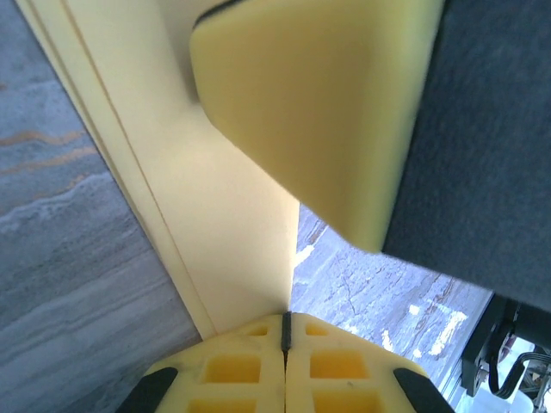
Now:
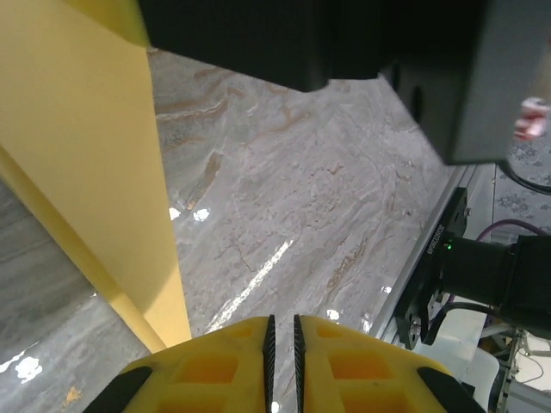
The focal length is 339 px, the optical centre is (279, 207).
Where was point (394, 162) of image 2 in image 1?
hidden
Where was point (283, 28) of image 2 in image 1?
moved
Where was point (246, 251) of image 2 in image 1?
[355, 291]
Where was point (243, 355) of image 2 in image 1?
on the gripper
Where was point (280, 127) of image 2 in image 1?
hidden
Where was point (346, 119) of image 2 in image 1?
hidden
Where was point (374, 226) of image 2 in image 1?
hidden
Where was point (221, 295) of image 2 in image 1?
hidden
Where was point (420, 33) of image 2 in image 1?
moved
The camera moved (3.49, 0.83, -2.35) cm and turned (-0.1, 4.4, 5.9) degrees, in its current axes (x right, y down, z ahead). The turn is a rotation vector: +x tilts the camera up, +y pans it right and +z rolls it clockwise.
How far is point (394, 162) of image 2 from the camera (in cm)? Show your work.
Match in image 1: hidden, so can't triangulate
Depth ≈ 25.3 cm
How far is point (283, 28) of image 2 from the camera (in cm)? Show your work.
Match in image 1: it moved, so can't triangulate
Depth ≈ 5.9 cm
